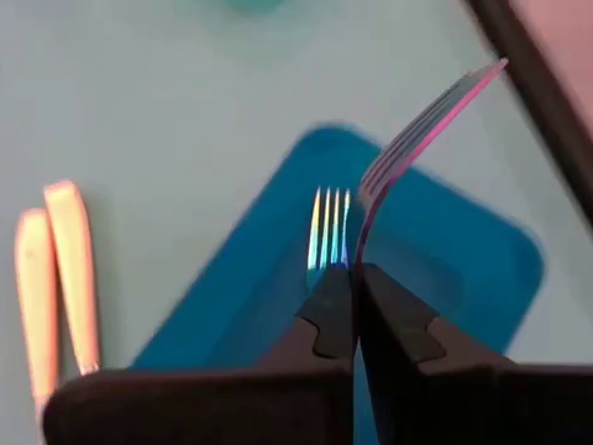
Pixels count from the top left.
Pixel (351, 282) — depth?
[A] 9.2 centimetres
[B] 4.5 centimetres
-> A
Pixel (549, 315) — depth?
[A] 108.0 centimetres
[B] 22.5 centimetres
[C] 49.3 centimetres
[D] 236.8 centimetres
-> B
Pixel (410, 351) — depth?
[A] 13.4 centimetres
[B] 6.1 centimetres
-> B
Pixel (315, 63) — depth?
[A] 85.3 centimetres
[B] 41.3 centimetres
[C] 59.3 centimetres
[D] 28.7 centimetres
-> D
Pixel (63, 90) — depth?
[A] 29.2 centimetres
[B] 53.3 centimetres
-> A
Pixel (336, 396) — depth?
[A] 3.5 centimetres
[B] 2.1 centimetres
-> A
